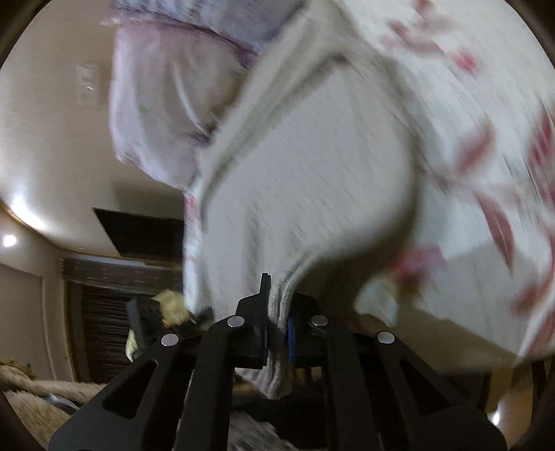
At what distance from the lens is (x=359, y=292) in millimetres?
135

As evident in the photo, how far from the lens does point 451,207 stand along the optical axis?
0.294 feet

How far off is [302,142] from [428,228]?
12.2cm

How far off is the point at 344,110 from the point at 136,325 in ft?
1.336

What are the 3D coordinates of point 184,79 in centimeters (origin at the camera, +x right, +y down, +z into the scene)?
(-18.3, -29.1, 31.3)

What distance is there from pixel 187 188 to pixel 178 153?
0.498 ft

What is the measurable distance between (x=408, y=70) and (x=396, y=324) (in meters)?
0.175

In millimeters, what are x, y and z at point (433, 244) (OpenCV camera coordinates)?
(88, 9, 97)

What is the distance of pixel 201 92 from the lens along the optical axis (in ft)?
1.119

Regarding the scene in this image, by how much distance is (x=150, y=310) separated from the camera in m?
0.315

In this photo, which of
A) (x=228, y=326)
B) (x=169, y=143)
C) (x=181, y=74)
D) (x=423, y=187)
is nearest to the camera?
(x=228, y=326)

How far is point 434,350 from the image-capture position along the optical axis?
0.084 meters

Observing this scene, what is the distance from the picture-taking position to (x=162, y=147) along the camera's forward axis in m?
0.448

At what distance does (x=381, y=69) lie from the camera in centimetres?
10.9

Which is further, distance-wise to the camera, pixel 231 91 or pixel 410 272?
pixel 231 91

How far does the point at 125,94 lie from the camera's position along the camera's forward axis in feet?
1.018

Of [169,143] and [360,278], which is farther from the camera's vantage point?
[169,143]
